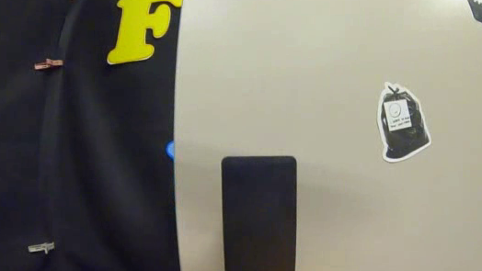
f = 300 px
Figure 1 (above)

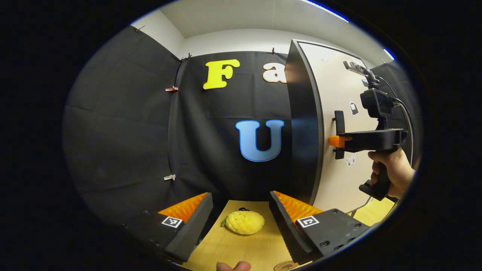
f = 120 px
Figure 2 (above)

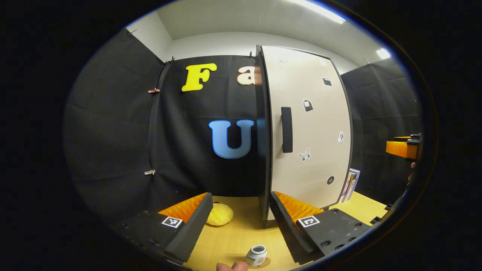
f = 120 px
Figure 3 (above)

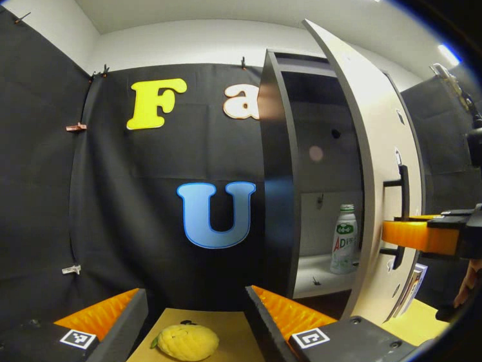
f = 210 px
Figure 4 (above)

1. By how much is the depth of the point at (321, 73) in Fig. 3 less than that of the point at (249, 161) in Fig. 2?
40.9 cm
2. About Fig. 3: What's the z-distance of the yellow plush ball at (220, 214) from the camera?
44.8 cm
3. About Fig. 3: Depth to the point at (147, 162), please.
65.8 cm
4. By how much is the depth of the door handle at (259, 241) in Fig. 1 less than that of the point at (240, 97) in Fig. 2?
65.5 cm
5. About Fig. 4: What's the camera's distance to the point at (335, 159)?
67.1 cm
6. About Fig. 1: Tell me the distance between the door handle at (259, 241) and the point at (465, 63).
14.7 cm
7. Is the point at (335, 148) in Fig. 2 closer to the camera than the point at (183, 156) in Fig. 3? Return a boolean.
True
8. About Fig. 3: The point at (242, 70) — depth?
83.4 cm
